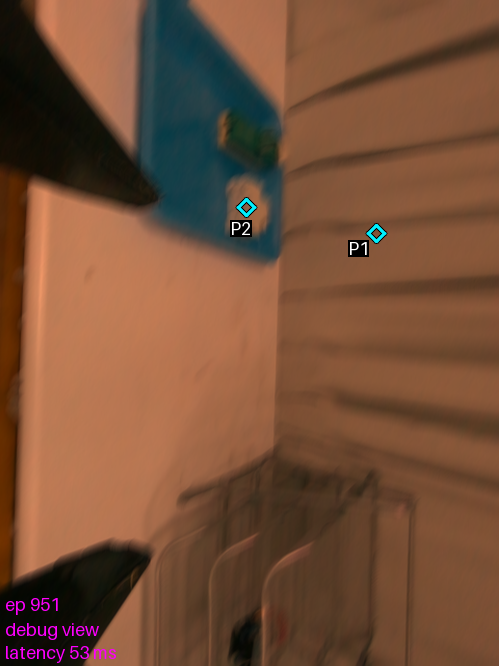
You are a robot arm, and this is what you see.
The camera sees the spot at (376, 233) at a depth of 654 mm.
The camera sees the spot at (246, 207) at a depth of 596 mm.
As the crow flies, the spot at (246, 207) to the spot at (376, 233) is 215 mm.
